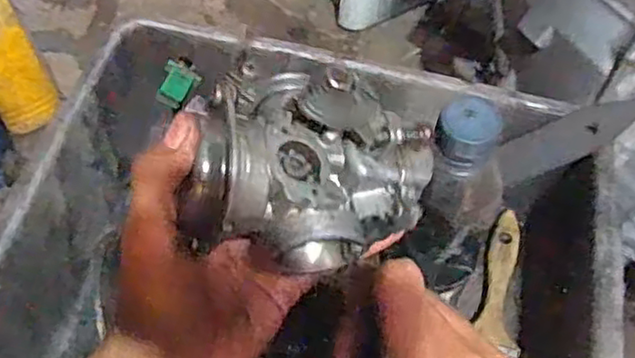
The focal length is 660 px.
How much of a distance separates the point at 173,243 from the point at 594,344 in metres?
0.27

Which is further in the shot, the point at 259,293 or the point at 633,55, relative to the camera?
the point at 633,55

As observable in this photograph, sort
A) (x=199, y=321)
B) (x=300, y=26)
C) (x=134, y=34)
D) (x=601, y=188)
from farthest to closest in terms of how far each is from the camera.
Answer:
(x=300, y=26)
(x=134, y=34)
(x=601, y=188)
(x=199, y=321)

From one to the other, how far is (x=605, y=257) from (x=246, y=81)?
0.910ft

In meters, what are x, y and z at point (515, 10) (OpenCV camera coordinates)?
(0.208, -0.178, 0.710)

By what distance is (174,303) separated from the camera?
0.28 metres

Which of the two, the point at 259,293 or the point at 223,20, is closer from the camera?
the point at 259,293

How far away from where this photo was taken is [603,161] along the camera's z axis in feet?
1.53

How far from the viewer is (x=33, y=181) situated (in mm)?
421

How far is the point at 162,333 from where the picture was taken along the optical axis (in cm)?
27.6

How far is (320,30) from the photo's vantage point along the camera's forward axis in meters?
1.16

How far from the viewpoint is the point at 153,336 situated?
0.904 ft

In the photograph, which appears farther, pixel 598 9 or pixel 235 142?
pixel 598 9

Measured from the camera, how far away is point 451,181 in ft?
1.15

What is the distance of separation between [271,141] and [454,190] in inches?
4.94

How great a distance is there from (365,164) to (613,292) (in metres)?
0.22

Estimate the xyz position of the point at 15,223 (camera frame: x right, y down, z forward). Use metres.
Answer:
(-0.191, 0.029, 0.408)

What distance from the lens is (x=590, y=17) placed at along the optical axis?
2.087 feet

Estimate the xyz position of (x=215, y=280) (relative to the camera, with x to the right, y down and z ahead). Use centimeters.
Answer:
(-4.6, 4.6, 29.4)

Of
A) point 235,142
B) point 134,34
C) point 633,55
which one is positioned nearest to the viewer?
point 235,142

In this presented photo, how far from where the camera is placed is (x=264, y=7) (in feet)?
3.88

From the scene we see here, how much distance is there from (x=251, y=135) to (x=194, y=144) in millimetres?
25

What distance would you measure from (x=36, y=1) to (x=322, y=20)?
51.5 centimetres
